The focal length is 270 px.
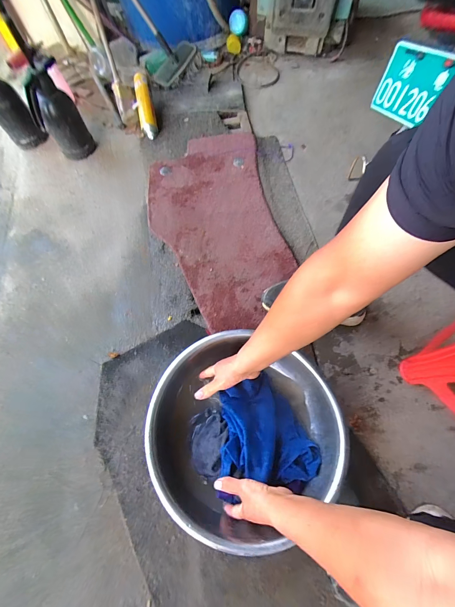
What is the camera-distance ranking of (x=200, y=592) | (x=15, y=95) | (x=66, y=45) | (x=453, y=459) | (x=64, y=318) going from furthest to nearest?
(x=66, y=45) → (x=15, y=95) → (x=64, y=318) → (x=453, y=459) → (x=200, y=592)

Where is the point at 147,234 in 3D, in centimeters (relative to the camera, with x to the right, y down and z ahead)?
(-27.4, -23.5, 91.0)

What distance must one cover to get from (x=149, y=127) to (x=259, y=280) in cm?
78.0

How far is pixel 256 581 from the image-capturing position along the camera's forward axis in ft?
1.81

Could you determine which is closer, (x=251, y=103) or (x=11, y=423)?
(x=11, y=423)

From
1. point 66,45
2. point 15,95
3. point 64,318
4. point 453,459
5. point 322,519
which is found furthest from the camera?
point 66,45

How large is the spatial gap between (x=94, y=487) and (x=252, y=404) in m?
0.42

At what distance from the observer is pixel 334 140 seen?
1.08 metres

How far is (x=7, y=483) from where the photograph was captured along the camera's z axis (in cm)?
63.2

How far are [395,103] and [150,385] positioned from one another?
0.89 m

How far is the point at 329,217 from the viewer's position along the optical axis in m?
0.92

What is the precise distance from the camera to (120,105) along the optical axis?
41.46 inches

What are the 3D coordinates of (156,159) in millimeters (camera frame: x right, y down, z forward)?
(-271, -550, 1018)

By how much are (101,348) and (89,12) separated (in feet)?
4.79

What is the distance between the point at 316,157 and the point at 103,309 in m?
0.96

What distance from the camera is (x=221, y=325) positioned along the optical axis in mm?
761

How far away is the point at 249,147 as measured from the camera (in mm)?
1021

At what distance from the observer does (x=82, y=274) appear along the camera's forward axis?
0.84 metres

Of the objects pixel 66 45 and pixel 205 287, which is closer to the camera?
pixel 205 287

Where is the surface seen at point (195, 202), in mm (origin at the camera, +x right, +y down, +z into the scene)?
(-112, -360, 946)

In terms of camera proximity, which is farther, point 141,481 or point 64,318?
point 64,318

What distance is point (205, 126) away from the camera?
109.6 centimetres

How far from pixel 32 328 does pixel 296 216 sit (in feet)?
2.94
